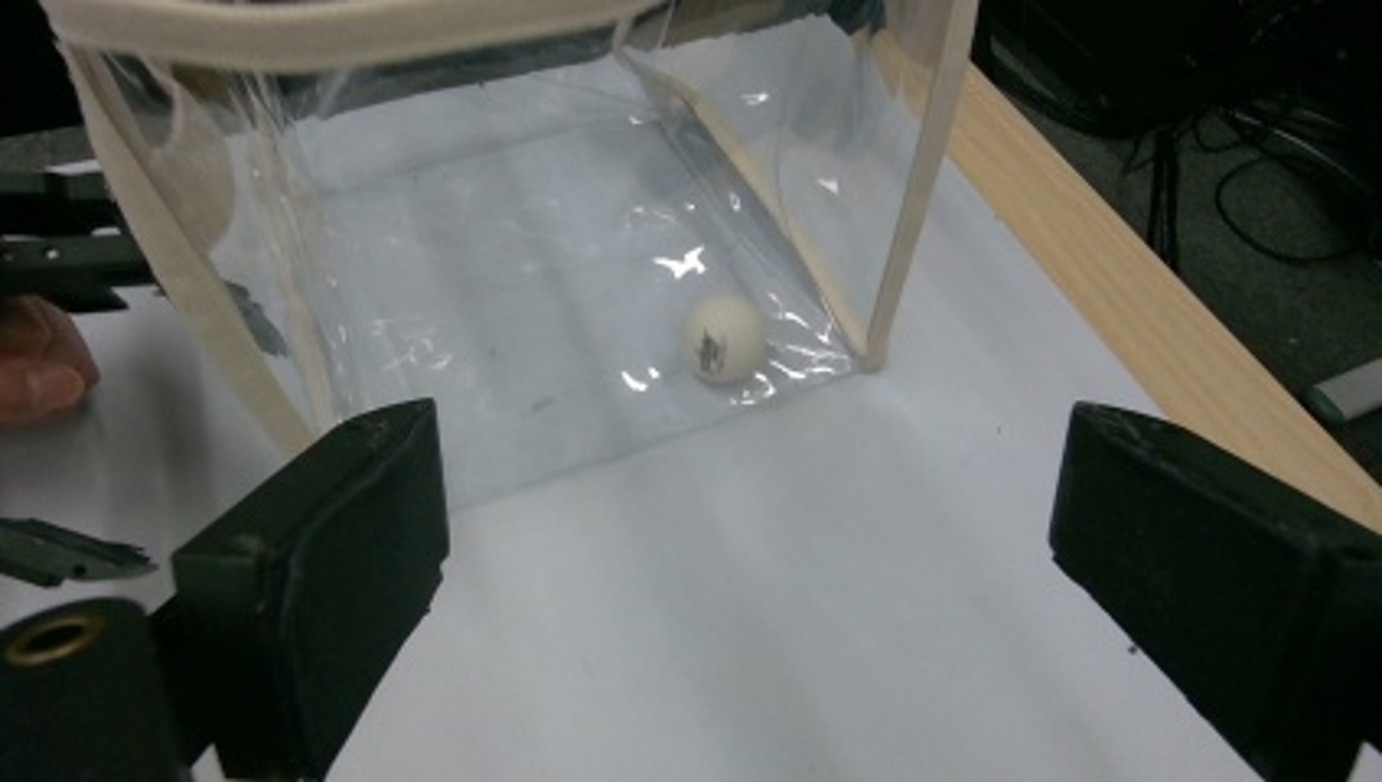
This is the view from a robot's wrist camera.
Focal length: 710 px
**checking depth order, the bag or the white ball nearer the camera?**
white ball

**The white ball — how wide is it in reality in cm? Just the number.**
3.9

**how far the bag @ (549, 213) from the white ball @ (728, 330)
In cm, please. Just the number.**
12.7

